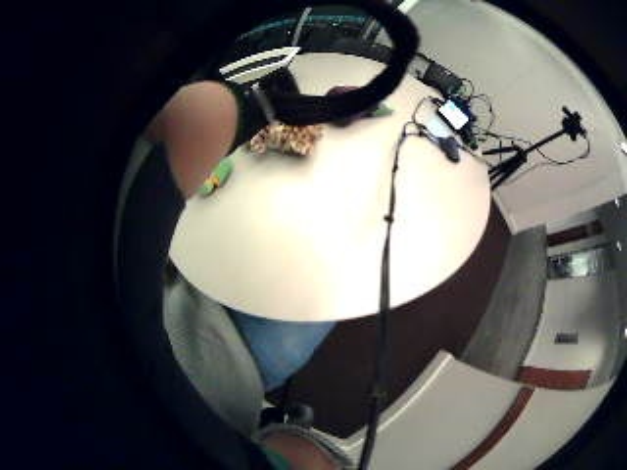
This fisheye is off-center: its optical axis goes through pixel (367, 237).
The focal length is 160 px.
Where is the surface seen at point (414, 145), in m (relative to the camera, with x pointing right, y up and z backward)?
(0.116, 0.226, -0.347)

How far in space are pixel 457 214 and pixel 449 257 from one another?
0.110m

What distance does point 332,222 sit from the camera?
0.789 ft

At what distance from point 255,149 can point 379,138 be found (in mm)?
254

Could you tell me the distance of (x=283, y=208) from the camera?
0.728ft

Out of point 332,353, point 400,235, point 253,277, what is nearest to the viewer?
point 253,277

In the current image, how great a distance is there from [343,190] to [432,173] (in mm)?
218

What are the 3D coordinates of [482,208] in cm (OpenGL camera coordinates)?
(32.8, 8.1, -37.5)

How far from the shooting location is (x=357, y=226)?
250 mm

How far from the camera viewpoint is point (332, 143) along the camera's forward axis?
271 millimetres

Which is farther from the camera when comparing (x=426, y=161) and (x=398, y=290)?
(x=426, y=161)

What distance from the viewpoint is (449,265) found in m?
0.285

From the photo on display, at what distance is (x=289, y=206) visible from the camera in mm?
225

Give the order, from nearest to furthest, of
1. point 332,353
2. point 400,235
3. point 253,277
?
point 253,277
point 400,235
point 332,353

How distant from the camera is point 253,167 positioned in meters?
0.221

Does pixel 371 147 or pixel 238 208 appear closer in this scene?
pixel 238 208

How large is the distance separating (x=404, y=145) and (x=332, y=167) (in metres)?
0.191

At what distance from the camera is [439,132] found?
41.4 cm

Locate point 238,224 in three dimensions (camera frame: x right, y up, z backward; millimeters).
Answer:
(-201, 20, -195)

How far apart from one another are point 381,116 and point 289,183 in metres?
0.297

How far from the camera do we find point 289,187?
0.232 metres

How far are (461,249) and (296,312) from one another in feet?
1.077

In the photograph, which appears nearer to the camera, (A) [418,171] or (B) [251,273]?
(B) [251,273]
